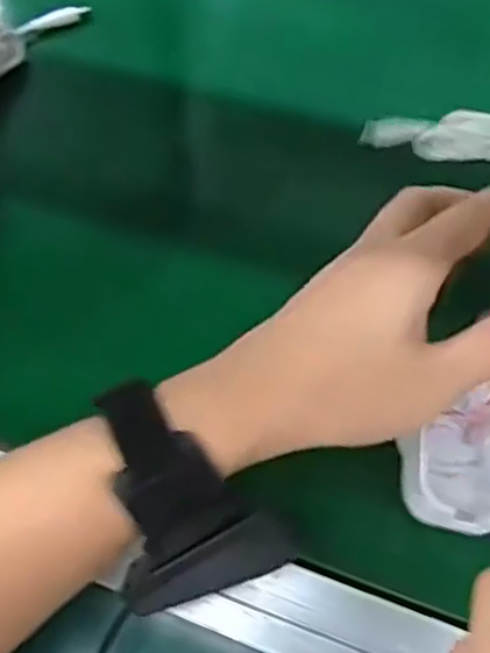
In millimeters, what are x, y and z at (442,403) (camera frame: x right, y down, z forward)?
(70, 27, 281)

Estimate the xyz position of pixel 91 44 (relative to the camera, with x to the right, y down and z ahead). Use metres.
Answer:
(-0.137, -0.250, 0.671)

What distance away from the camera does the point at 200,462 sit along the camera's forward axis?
26.9cm

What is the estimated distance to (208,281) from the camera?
2.059 ft

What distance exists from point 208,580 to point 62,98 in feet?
1.18

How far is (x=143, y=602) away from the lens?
294mm

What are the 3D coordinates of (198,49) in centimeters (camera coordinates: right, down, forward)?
(-3.9, -22.5, 62.1)

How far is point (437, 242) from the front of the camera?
0.30 meters

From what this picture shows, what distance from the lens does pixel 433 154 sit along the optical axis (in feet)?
1.42

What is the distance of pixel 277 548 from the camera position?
301 mm

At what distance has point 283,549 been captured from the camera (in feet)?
0.99

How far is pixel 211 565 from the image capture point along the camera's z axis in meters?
0.30

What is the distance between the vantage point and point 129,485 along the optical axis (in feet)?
0.86
